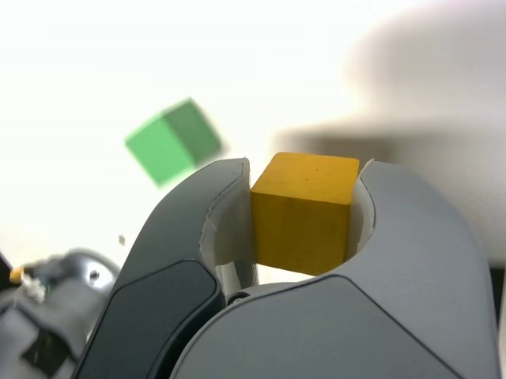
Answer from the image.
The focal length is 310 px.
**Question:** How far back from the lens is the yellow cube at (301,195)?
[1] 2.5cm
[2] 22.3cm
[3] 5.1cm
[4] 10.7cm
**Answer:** [4]

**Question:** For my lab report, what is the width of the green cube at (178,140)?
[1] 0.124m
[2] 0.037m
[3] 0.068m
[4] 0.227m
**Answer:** [2]

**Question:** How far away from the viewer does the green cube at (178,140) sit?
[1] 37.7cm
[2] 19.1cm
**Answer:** [2]

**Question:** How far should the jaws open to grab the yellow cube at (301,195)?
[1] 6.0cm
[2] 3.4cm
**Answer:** [2]

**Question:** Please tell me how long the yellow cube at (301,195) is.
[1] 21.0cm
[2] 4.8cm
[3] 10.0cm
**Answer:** [2]

